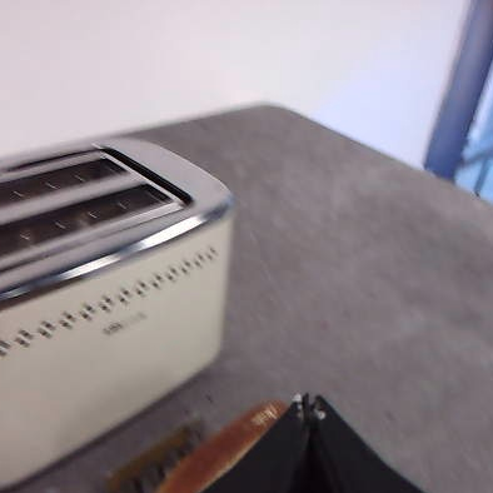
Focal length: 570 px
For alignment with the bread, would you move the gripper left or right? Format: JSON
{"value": "left"}
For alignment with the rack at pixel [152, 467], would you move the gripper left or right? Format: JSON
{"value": "left"}
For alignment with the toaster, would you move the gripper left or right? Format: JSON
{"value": "left"}
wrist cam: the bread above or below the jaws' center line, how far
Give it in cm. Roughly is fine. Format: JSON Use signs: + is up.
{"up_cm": -10}
